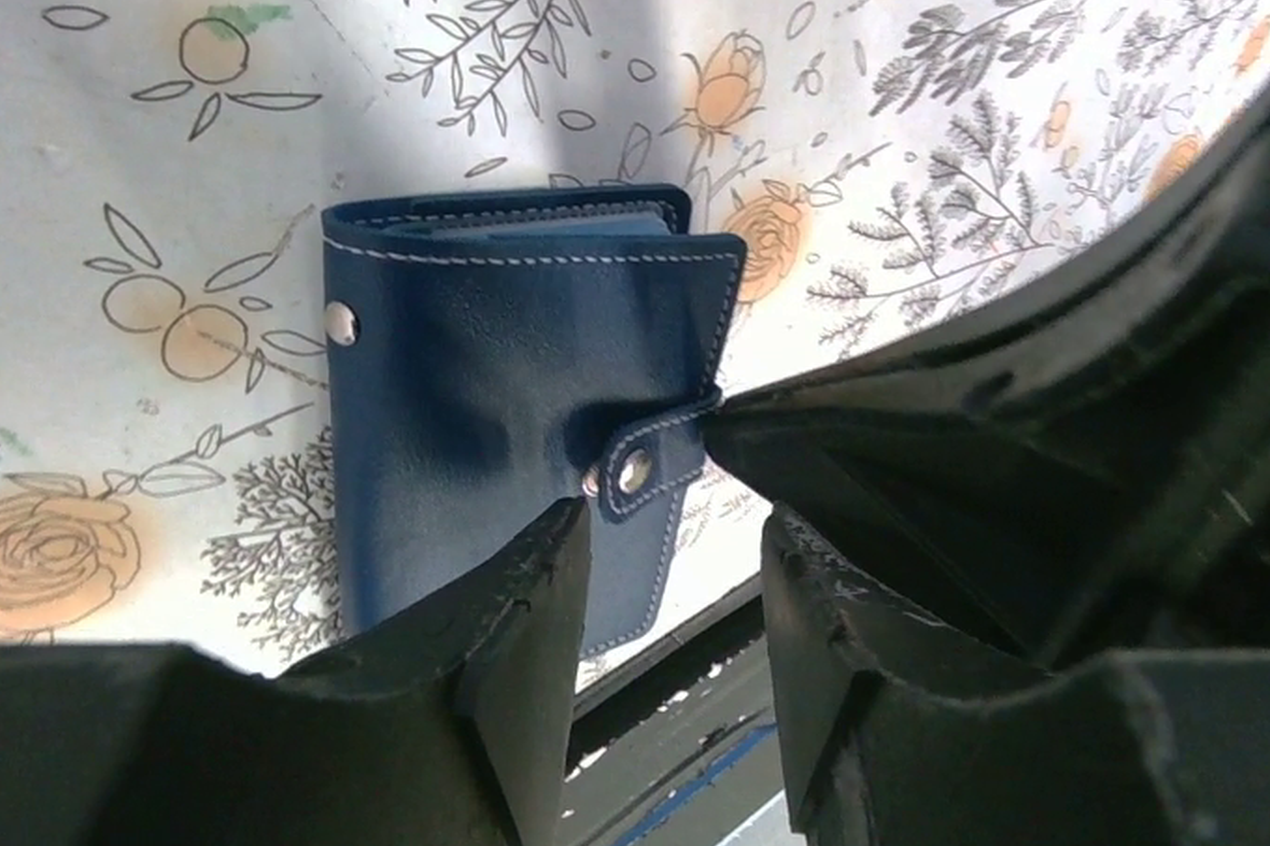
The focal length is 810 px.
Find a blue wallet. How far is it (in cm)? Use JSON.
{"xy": [531, 303], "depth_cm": 13.4}
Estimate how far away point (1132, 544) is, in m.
0.10
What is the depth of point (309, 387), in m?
0.14
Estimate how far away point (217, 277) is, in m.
0.12
